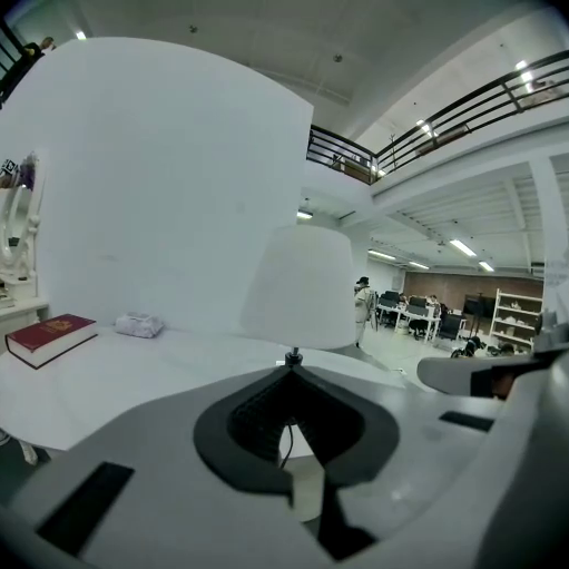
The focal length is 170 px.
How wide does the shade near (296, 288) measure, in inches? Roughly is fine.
About 7 in, judging by the image.
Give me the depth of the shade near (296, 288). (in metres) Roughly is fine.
The camera is 0.24 m from the shade near (296, 288).
